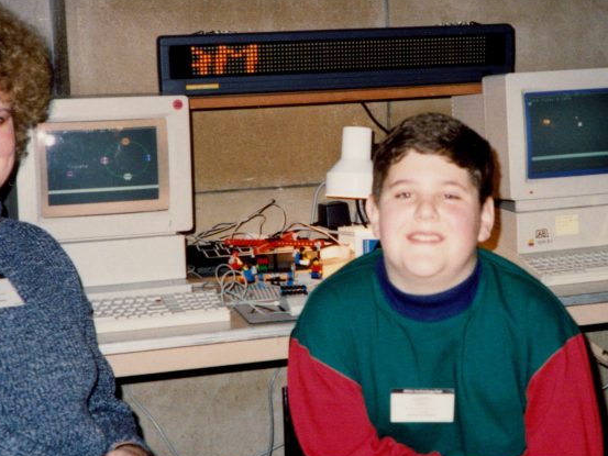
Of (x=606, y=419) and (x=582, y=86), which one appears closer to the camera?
(x=582, y=86)

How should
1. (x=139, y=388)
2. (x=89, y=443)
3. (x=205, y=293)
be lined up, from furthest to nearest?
(x=139, y=388) > (x=205, y=293) > (x=89, y=443)

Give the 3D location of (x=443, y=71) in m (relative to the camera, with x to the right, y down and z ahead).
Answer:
(0.42, -0.47, 2.87)

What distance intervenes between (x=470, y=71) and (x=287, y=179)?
0.70 m

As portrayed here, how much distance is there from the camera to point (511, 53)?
2946 mm

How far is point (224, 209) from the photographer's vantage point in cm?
313

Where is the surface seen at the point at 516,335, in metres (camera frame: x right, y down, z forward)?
(0.41, 0.21, 1.84)

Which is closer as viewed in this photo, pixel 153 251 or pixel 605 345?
pixel 153 251

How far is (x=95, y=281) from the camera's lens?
8.62 feet

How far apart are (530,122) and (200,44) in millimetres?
987

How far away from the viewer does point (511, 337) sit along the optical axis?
1841 millimetres

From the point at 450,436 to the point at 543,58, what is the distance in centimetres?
183

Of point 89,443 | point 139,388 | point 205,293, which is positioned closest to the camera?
point 89,443

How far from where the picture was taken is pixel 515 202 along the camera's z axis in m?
2.83

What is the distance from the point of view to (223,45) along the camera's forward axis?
270 cm

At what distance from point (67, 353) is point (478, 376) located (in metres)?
0.79

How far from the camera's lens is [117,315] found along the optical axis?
7.68 feet

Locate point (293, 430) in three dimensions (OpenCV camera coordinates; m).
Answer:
(-0.02, 0.43, 2.04)

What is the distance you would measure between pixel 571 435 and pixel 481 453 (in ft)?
0.61

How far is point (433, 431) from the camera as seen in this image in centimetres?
187

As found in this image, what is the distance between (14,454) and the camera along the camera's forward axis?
164cm

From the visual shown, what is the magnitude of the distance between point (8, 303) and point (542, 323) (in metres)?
1.01
